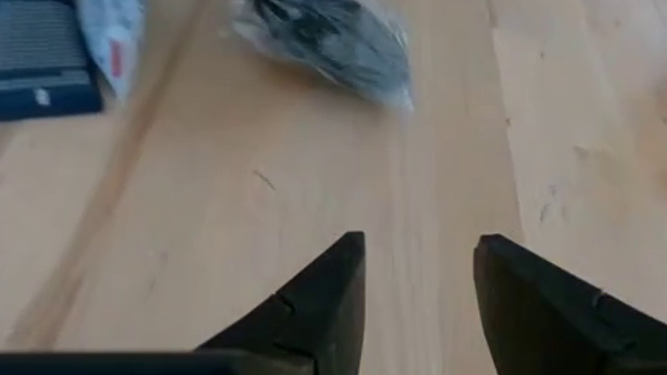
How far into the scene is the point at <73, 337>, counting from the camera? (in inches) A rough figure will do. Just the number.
7

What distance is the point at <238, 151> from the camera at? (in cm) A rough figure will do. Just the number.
23

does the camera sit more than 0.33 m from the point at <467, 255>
no

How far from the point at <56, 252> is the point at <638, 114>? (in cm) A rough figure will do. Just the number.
35

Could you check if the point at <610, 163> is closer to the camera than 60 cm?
yes

